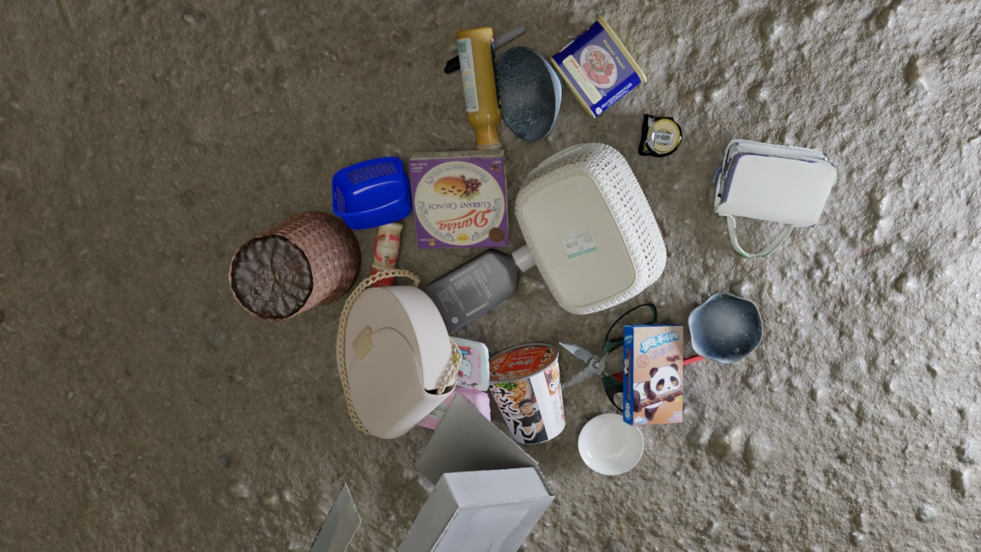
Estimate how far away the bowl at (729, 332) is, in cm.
107.5
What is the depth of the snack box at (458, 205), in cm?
106.7
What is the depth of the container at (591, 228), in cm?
102.7
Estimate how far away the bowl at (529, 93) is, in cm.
103.2
